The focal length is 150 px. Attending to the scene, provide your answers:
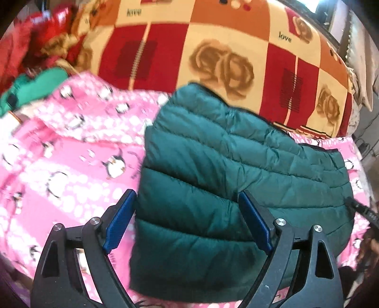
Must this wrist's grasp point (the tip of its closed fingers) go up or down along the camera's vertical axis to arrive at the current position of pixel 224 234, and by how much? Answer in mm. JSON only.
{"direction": "down", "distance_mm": 27}

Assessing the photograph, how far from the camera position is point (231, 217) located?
0.359 feet

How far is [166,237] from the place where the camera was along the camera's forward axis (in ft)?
0.307

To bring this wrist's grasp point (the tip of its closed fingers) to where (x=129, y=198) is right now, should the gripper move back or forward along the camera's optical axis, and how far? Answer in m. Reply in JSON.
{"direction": "back", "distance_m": 0.031}

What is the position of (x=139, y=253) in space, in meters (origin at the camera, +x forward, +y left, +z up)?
(0.089, 0.037, -0.075)

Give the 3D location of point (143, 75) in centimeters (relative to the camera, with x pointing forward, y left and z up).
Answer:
(37.0, 13.0, 23.5)

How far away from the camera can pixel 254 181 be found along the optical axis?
0.135 m

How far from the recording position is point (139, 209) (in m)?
0.102

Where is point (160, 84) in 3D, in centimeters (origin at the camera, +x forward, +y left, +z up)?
(38.0, 7.8, 20.3)

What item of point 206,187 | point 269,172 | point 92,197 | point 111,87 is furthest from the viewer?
point 111,87

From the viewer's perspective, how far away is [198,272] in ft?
0.271

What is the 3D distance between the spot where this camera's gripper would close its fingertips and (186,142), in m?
0.048

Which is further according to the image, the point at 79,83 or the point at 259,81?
the point at 259,81

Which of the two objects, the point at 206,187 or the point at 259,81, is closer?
the point at 206,187

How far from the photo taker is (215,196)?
0.119m

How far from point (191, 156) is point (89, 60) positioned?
0.512m

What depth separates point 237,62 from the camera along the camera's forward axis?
0.355m

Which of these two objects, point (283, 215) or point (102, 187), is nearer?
point (283, 215)

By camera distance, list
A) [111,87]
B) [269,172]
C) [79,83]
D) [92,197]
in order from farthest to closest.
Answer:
1. [111,87]
2. [79,83]
3. [92,197]
4. [269,172]

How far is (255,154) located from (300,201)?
8.3 centimetres

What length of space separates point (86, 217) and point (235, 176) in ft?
0.637

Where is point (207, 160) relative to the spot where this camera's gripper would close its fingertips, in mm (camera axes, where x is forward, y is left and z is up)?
(1, -18, 30)

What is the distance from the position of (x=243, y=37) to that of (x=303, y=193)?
45.0 cm

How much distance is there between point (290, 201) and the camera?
0.127 meters

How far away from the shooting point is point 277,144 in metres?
0.175

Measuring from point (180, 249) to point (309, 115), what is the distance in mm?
610

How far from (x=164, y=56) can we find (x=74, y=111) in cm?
29.1
